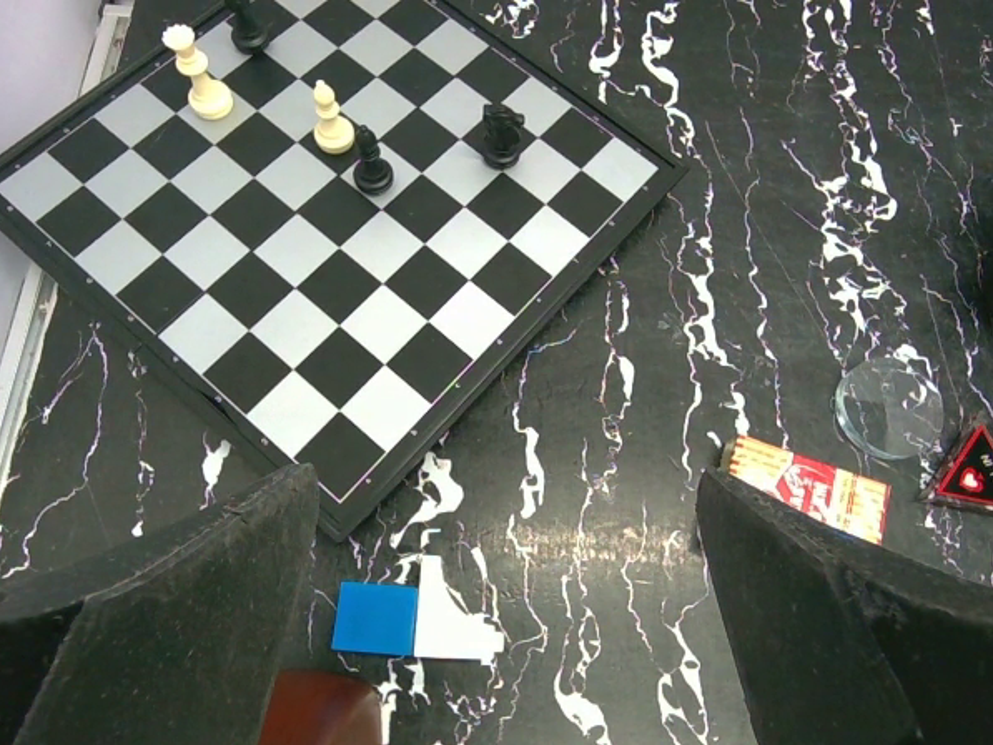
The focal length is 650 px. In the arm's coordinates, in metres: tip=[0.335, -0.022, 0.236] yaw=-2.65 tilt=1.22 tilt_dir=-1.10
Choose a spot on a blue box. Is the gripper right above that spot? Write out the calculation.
Blue box: at (373, 614)
Where the gripper would land: (479, 573)
Offset right in the picture ≈ -0.052 m
Offset up in the picture ≈ -0.023 m
Picture right, in the arm's axes = (cos(yaw), sin(yaw)) = (cos(-2.65), sin(-2.65)) = (-0.882, -0.472)
Picture up, in the arm's axes = (-sin(yaw), cos(yaw)) = (0.472, -0.882)
Move = offset right * picture right + offset up * picture up = -0.052 * (-0.882, -0.472) + (-0.023) * (0.472, -0.882) = (0.035, 0.045) m
Goal = tip + move = (0.335, -0.022) + (0.035, 0.045) = (0.370, 0.023) m
Distance to move = sqrt(0.035^2 + 0.045^2) = 0.057 m
Lined up (within 0.02 m)? 0.057 >= 0.02, so no
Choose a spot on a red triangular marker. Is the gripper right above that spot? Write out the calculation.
Red triangular marker: at (977, 478)
Where the gripper would land: (479, 573)
Offset right in the picture ≈ 0.292 m
Offset up in the picture ≈ 0.057 m
Picture right, in the arm's axes = (cos(yaw), sin(yaw)) = (cos(-2.65), sin(-2.65)) = (-0.882, -0.472)
Picture up, in the arm's axes = (-sin(yaw), cos(yaw)) = (0.472, -0.882)
Move = offset right * picture right + offset up * picture up = 0.292 * (-0.882, -0.472) + 0.057 * (0.472, -0.882) = (-0.231, -0.188) m
Goal = tip + move = (0.335, -0.022) + (-0.231, -0.188) = (0.104, -0.210) m
Distance to move = sqrt((-0.231)^2 + (-0.188)^2) = 0.298 m
Lined up (within 0.02 m)? 0.298 >= 0.02, so no
